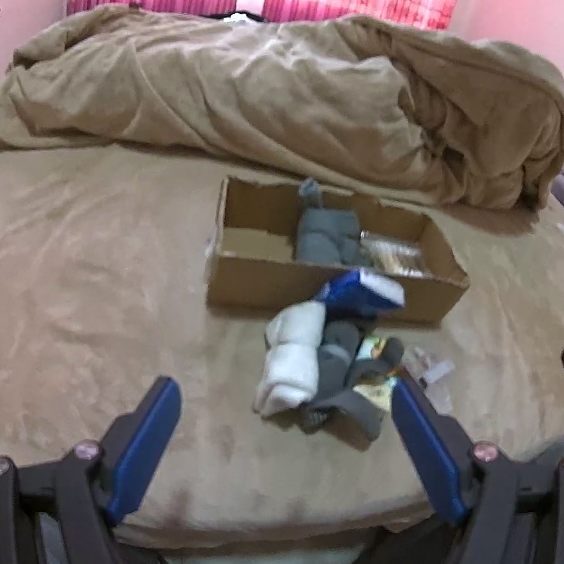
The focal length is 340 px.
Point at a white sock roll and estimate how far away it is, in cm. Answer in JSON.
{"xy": [291, 365], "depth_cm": 24.3}
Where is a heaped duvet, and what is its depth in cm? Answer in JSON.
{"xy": [275, 102], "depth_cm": 44.7}
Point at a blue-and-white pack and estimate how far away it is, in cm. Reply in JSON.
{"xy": [362, 291], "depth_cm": 25.6}
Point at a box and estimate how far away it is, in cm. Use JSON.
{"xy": [334, 285], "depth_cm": 27.5}
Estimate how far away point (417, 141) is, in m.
0.50
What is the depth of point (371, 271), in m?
0.28
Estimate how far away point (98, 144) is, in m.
0.48
